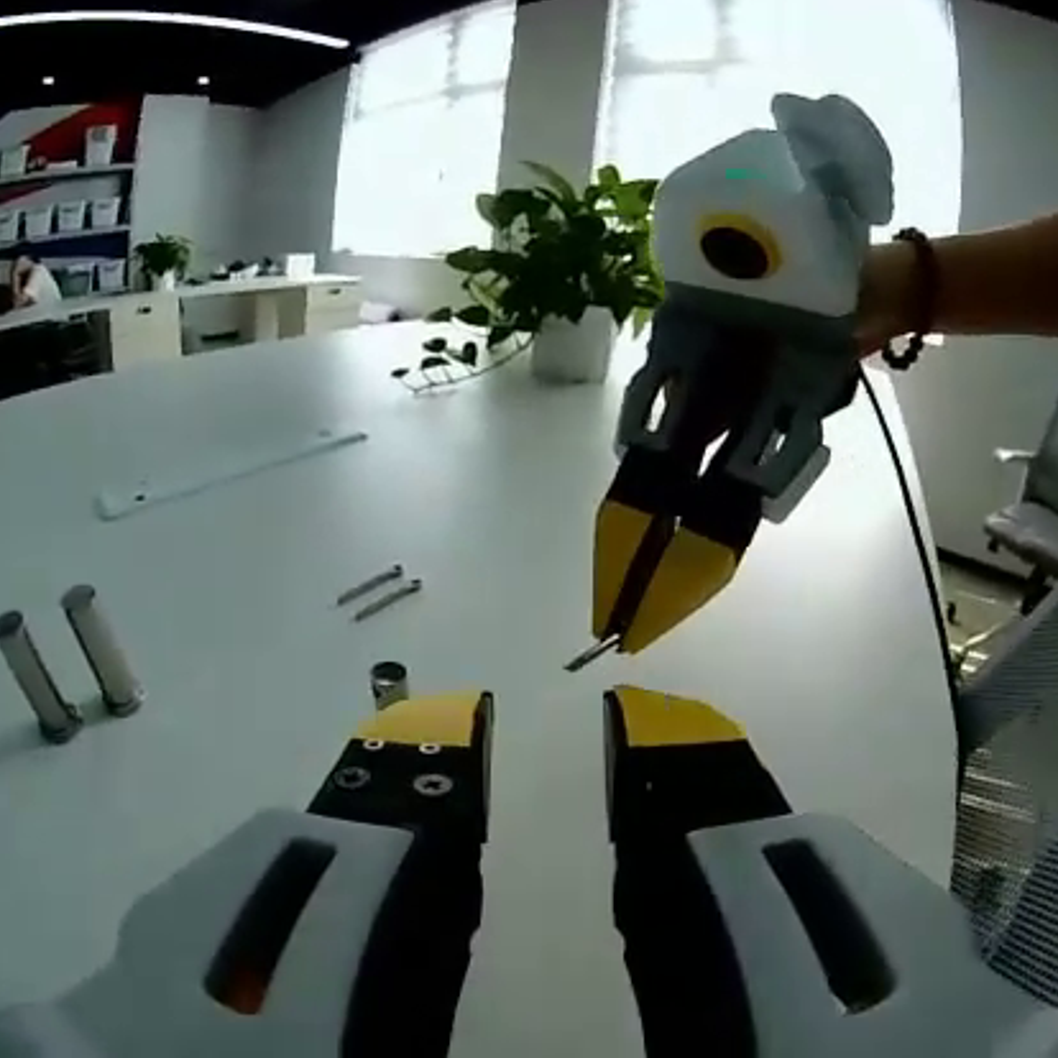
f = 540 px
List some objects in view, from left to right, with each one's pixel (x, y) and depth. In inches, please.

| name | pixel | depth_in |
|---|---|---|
| metal cylinder | [121, 691] | 7.2 |
| white plastic strip | [123, 502] | 14.3 |
| green potted plant | [164, 259] | 98.5 |
| metal cylinder | [389, 686] | 6.6 |
| green potted plant | [566, 267] | 30.6 |

